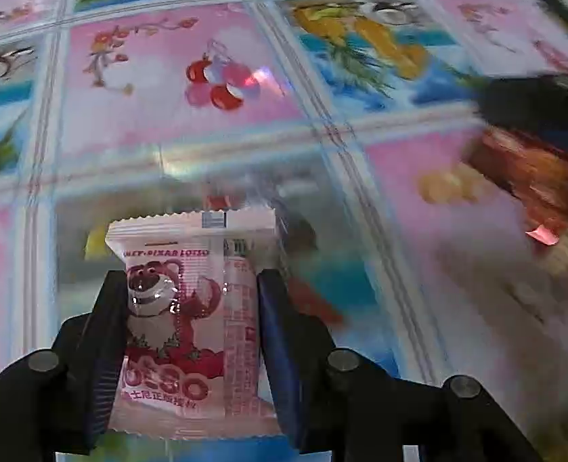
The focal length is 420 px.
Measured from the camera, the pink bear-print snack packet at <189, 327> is 9.8 cm away.
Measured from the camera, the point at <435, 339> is 15.5 cm away.
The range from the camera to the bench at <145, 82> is 20.9 cm.
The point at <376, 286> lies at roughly 16.4 cm from the camera.
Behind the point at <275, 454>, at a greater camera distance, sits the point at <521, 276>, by 4.4 cm.
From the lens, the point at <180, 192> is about 17.4 cm away.
